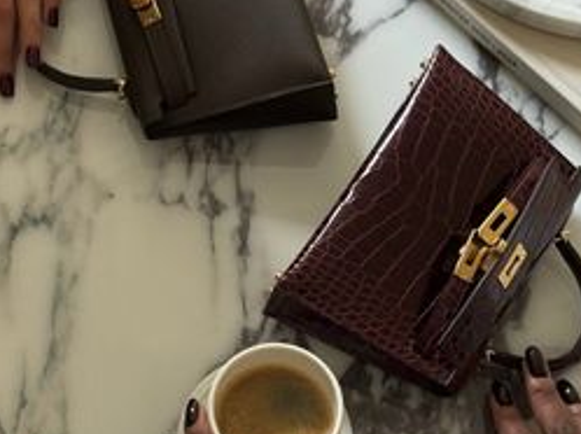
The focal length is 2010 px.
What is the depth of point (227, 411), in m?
1.117
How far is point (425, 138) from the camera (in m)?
1.162
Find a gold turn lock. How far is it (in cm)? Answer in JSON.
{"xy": [491, 248], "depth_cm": 114.6}
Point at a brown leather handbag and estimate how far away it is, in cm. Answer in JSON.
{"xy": [439, 236], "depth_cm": 115.2}
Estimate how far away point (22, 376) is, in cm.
115.0
